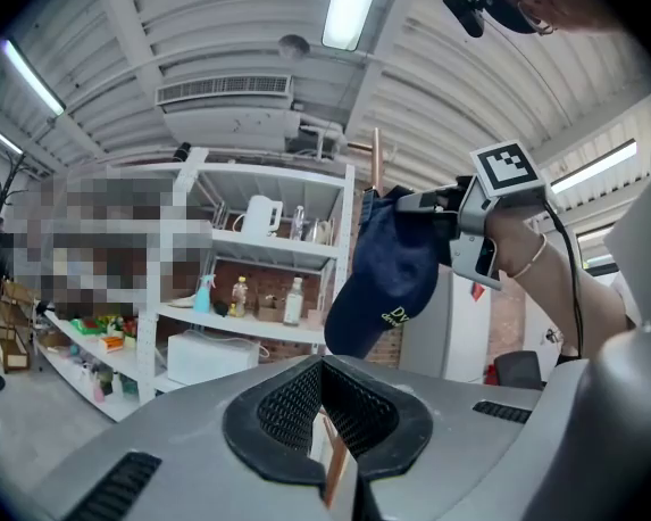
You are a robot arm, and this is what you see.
Query: Point (245, 224) — depth?
Result: 84 centimeters.
Query: Point (356, 115) — depth?
Result: 122 centimeters.
Query: Point (227, 138) — depth?
Result: 133 centimeters.
